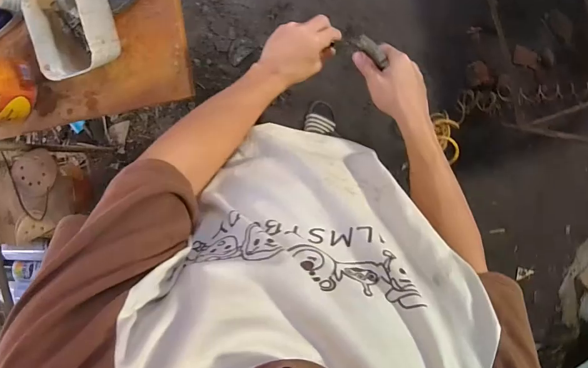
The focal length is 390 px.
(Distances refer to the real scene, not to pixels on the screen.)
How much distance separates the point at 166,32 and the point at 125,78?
0.127 meters

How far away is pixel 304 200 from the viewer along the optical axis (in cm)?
39.8

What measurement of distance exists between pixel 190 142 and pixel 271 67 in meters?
0.171

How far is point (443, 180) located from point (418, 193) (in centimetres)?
3.4

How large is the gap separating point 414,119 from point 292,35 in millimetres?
200

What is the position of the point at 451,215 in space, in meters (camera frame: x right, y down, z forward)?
(0.194, 0.043, 0.443)

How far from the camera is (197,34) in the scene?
4.692 feet

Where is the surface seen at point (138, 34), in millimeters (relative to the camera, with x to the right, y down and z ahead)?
(-304, -295, 678)

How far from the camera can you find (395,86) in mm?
480

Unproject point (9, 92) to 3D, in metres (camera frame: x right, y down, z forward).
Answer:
(-0.548, -0.167, 0.581)

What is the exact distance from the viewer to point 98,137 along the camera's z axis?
1.436 metres

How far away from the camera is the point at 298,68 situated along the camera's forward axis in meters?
0.527

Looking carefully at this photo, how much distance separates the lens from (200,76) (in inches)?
57.13

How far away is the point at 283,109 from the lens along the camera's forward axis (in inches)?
56.33

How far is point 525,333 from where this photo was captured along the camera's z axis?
32.2 cm

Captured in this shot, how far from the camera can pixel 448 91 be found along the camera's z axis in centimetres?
147.2
